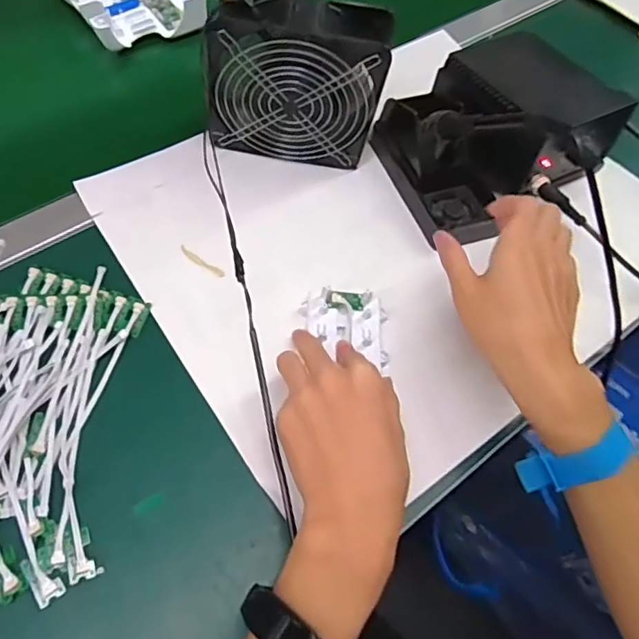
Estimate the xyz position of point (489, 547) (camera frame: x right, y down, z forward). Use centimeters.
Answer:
(22.6, 30.4, 83.3)

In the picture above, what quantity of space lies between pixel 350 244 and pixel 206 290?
0.157m

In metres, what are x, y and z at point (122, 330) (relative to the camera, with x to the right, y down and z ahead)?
(-0.156, 0.008, 0.431)

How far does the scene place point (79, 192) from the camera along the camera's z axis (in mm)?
479

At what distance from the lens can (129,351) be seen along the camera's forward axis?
0.429 meters

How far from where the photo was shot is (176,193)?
0.497 metres

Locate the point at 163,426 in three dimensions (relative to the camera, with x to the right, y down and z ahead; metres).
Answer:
(-0.115, 0.076, 0.410)

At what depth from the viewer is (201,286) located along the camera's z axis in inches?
18.21

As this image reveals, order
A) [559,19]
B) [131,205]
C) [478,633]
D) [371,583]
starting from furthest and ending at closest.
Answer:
[478,633] → [559,19] → [131,205] → [371,583]

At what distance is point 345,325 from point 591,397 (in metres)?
0.175

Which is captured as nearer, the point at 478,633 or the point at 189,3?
the point at 189,3

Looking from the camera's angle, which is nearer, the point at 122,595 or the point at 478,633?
the point at 122,595

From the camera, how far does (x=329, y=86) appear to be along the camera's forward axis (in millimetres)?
451

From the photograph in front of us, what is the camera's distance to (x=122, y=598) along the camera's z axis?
14.11 inches

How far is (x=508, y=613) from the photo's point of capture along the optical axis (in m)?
0.805

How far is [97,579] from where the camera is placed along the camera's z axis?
14.17 inches

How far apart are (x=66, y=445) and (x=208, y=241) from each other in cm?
19.9

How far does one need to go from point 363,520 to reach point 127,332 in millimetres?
226

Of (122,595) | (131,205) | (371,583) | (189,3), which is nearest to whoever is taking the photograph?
(371,583)

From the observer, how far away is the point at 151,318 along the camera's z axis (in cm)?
44.4

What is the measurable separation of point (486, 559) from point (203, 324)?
0.585 metres

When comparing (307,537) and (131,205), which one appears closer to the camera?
(307,537)

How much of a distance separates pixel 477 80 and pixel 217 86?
247 millimetres
